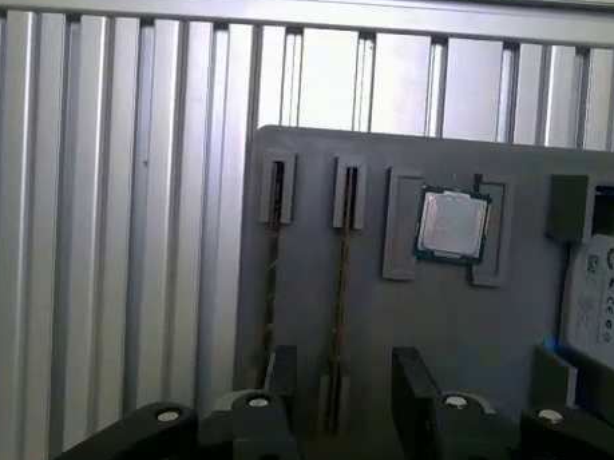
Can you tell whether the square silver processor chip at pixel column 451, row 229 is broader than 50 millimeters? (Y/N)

N

